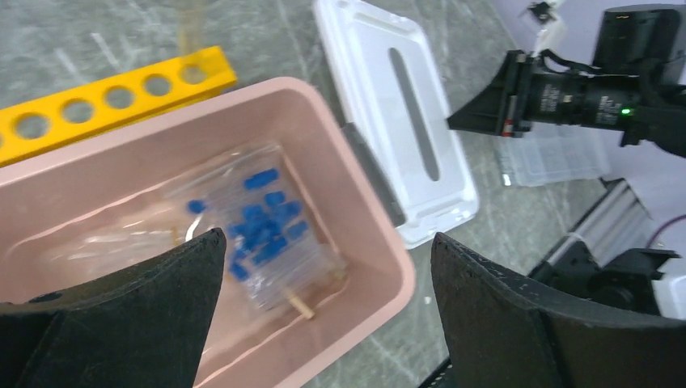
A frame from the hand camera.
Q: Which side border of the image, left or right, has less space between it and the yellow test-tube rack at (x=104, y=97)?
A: left
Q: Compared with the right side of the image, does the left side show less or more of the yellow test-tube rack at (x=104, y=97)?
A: more
